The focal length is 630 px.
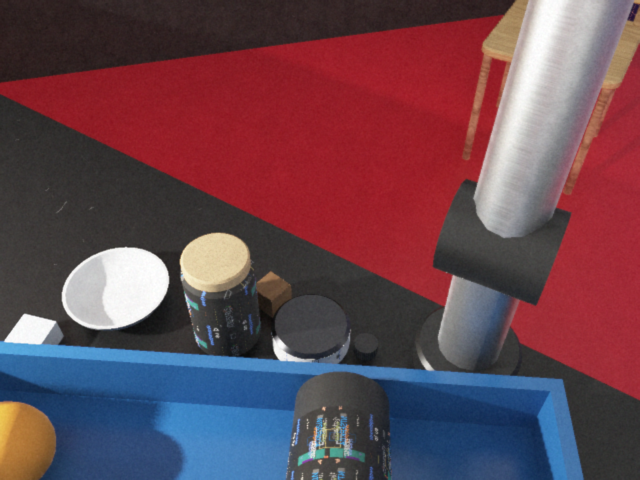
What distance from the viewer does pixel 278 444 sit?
61.7cm

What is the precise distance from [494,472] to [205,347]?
0.32 metres

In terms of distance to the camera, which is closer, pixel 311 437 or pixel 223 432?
pixel 311 437

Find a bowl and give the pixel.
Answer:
[115, 289]

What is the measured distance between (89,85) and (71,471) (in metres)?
2.39

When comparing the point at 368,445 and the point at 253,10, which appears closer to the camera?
the point at 368,445

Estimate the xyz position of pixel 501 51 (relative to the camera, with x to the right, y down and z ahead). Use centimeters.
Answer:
(57.7, -59.9, 201.4)

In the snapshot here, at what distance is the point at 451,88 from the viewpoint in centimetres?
268.4

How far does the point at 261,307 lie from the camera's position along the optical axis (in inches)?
28.64

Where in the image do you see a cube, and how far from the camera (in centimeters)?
(272, 293), 70.8 centimeters

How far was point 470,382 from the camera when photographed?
58.3 cm

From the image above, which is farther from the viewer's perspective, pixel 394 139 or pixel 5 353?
pixel 394 139

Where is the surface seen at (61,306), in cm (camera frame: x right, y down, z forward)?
(-29.9, 7.7, 73.4)

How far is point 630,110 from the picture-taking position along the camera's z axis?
2579mm

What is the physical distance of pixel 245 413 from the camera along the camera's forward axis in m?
0.64

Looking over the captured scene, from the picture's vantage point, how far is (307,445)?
0.52 metres

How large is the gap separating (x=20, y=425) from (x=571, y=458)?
47.2 cm

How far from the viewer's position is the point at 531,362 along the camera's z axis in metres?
0.68

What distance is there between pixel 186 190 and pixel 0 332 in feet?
0.96
